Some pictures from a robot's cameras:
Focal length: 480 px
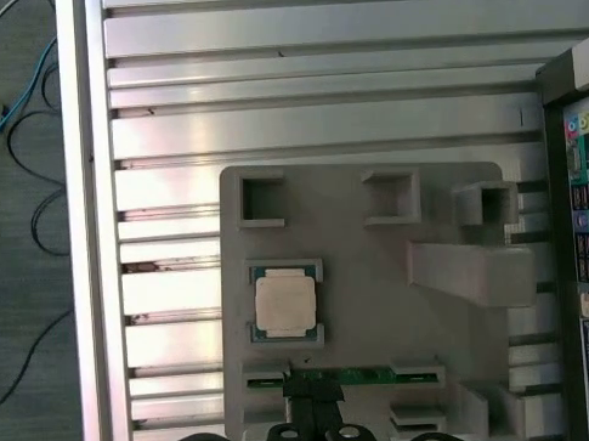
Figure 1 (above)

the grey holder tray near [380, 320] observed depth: 36.7cm
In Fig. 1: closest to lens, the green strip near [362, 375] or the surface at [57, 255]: the green strip near [362, 375]
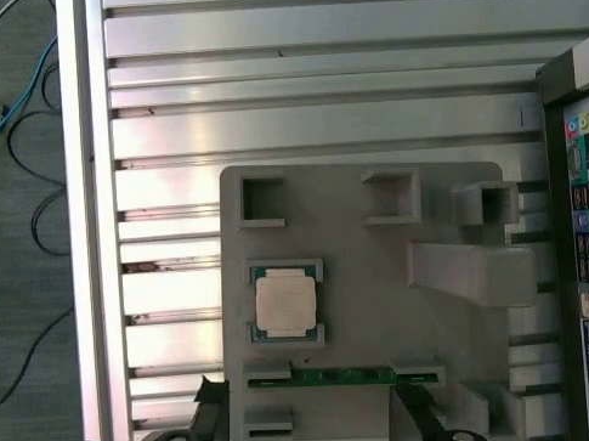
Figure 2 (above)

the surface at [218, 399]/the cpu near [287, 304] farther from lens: the cpu near [287, 304]
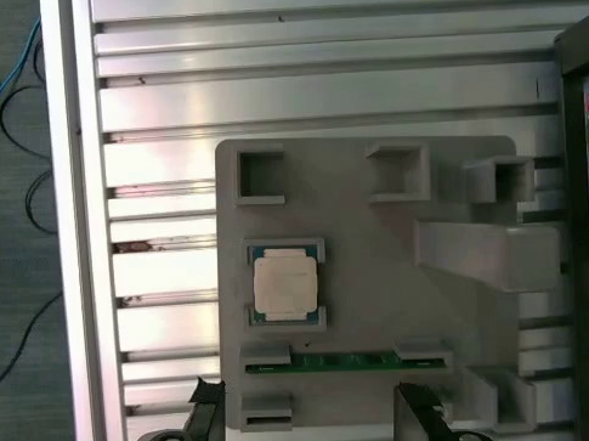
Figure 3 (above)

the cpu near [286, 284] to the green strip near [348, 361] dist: 7.0cm
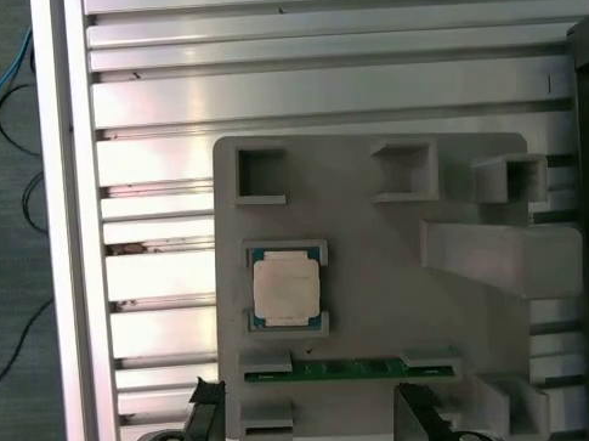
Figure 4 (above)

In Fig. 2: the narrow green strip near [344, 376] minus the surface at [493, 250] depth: 11.5cm
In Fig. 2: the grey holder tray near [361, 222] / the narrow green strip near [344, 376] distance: 11.3cm
